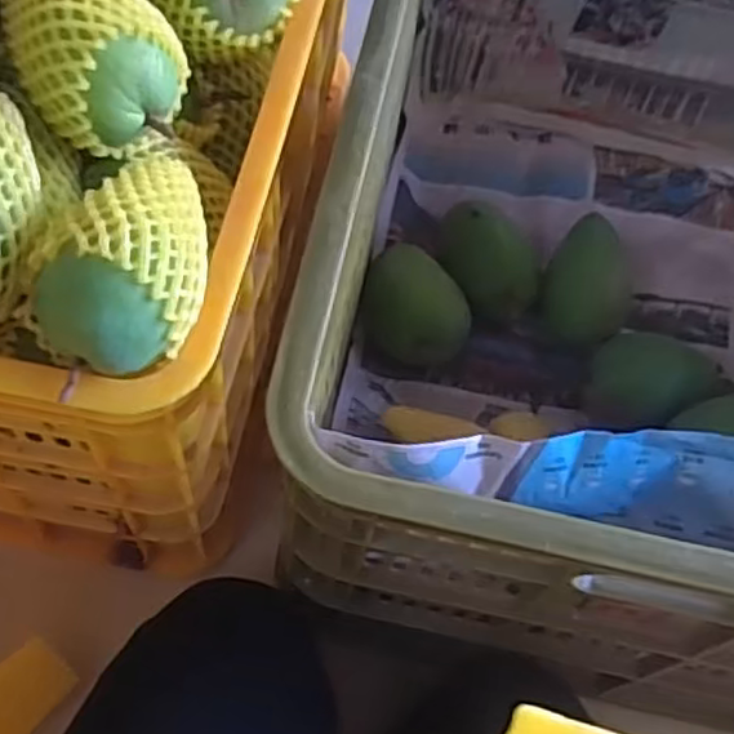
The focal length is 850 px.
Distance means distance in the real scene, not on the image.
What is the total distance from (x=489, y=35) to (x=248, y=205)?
492mm

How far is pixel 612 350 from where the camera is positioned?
694mm

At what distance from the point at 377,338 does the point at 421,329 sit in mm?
38

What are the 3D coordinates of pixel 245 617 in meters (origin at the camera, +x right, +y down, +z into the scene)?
(-0.081, 0.164, 0.537)

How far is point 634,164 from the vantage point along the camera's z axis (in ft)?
2.833

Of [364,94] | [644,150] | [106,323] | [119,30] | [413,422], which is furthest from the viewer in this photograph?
[644,150]

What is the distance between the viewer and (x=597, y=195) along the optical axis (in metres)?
0.838

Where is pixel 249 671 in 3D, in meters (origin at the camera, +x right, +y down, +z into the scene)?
(-0.077, 0.195, 0.522)

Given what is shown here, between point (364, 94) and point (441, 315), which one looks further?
point (441, 315)

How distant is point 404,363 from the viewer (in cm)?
72.1

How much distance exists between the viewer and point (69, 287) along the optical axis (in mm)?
374

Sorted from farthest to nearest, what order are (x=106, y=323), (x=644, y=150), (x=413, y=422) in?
(x=644, y=150), (x=413, y=422), (x=106, y=323)

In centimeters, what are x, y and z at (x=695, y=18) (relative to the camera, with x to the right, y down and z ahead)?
(27.4, -29.5, 81.3)

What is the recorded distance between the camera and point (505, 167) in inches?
33.74

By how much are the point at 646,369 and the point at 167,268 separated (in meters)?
0.427

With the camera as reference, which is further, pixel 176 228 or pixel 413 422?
pixel 413 422

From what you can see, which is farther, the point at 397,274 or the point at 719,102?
the point at 719,102

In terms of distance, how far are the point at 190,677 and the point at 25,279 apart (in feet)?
0.860

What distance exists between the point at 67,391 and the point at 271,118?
19.6 cm

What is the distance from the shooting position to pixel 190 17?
49.5cm

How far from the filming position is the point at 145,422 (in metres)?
0.421

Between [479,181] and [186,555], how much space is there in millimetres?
452

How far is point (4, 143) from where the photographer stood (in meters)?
0.400
